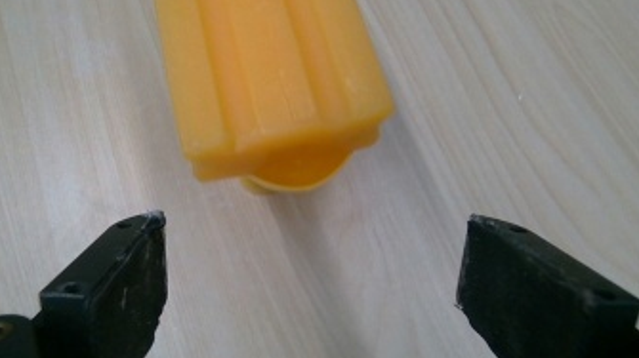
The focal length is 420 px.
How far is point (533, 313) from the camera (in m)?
0.07
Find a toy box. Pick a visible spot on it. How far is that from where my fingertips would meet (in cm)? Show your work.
Where the fingertips would meet: pixel (304, 229), depth ≈ 11.2 cm
Toy box: pixel (273, 71), depth ≈ 13.8 cm
Ahead = object depth - fingertip depth = 13.8 - 11.2 = 2.6 cm
Right of the fingertips ≈ -0.8 cm
Down from the fingertips ≈ -5.1 cm
Straight-line distance = √(ahead² + right² + down²) = √(2.6² + (-0.8)² + (-5.1)²) = 5.8 cm
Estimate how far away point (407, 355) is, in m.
0.19
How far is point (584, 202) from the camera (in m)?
0.21
